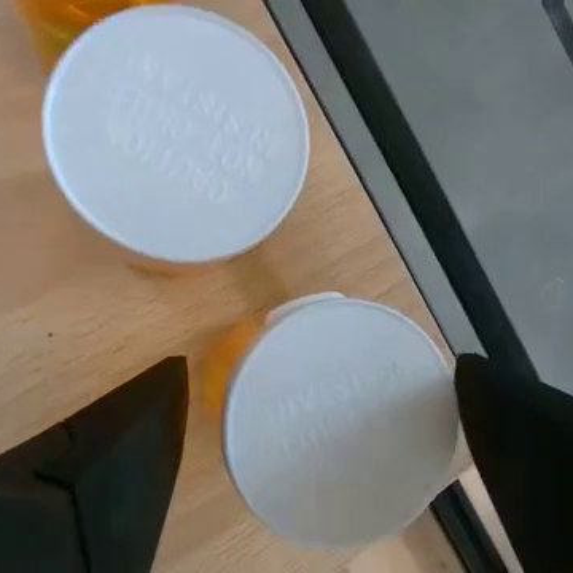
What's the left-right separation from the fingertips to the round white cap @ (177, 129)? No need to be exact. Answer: Measured sideways from the fingers, the position of the round white cap @ (177, 129) is 28 mm left.
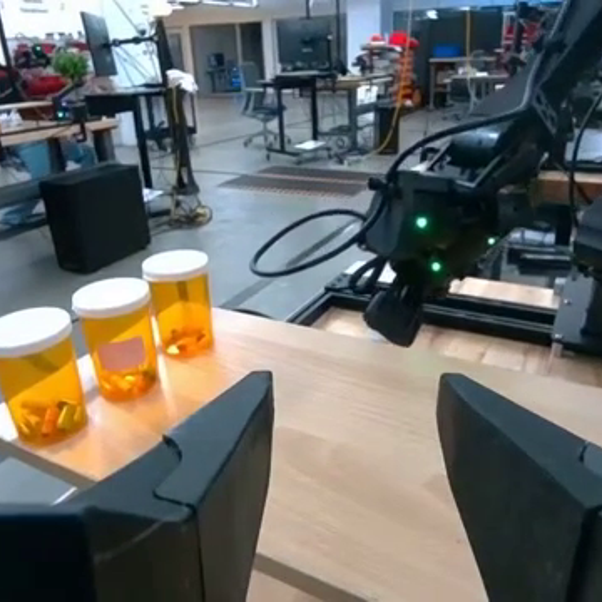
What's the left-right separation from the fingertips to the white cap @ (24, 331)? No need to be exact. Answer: Measured sideways from the fingers, the position of the white cap @ (24, 331) is 163 mm left.
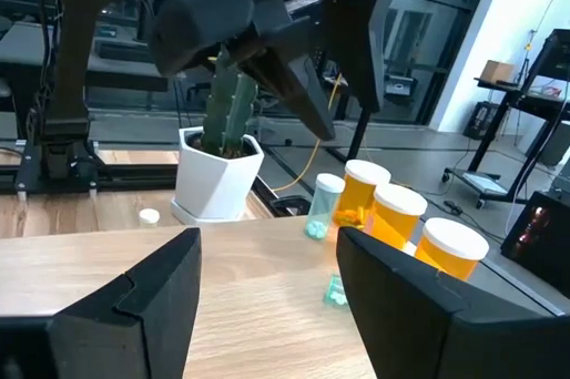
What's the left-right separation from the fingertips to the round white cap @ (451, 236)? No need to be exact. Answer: Measured sideways from the fingers, the position of the round white cap @ (451, 236) is 148 mm right.
